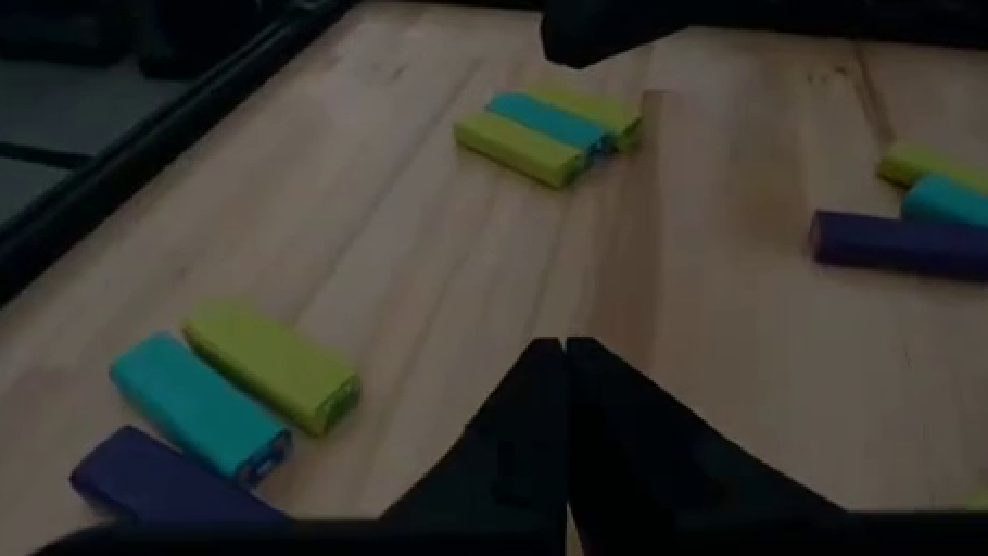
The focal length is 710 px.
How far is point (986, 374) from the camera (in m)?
0.27
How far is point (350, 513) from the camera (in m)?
0.23
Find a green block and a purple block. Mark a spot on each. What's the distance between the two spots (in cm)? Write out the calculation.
Green block: at (263, 357), depth ≈ 26.1 cm
Purple block: at (947, 250), depth ≈ 30.3 cm
Difference across the image ≈ 28.5 cm
Depth difference = 30.3 - 26.1 = 4.2 cm
Straight-line distance = √(difference across the image² + depth difference²) = √(28.5² + 4.2²) = 28.8 cm
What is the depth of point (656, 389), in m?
0.09
